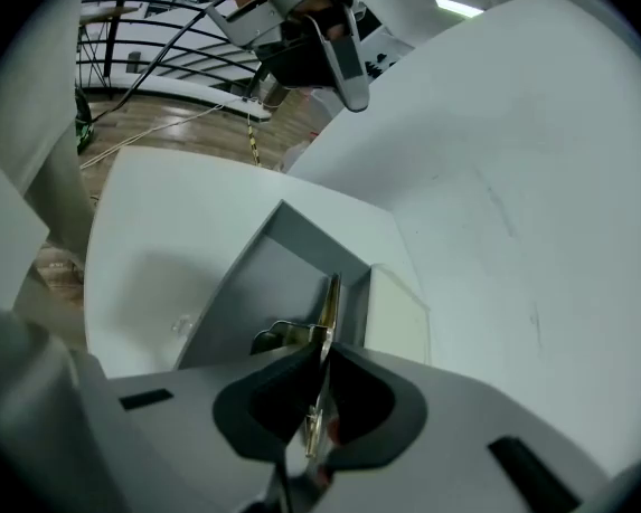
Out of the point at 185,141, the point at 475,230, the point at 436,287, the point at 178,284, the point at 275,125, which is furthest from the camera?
the point at 275,125

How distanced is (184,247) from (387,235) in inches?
16.94

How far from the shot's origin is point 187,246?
13.4 centimetres

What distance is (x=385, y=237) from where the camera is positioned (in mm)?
419

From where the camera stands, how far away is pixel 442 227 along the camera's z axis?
412 mm

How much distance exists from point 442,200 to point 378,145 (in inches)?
12.47

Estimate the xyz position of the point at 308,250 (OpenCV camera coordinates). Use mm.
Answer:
(-14, -6, 194)

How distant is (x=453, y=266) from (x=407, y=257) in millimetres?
134

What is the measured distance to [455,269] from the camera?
0.385m

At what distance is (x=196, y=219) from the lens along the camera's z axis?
0.484ft

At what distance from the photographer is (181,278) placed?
0.122 m

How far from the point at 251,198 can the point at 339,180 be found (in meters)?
0.575

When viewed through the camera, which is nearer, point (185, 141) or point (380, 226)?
point (380, 226)

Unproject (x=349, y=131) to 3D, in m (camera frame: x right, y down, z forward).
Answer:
(0.123, -0.549, 0.640)

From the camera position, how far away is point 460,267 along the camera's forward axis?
0.376 meters

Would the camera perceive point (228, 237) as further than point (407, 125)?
No

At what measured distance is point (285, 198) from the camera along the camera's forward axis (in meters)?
0.241

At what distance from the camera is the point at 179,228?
0.439ft

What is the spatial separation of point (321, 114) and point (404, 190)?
369.0cm

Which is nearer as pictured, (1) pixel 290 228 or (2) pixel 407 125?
(1) pixel 290 228

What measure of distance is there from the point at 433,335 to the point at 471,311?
0.134 metres

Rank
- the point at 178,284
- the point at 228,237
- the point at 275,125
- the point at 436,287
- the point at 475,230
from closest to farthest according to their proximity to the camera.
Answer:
1. the point at 178,284
2. the point at 228,237
3. the point at 475,230
4. the point at 436,287
5. the point at 275,125

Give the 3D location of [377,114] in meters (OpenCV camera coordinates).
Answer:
(0.220, -0.564, 0.537)
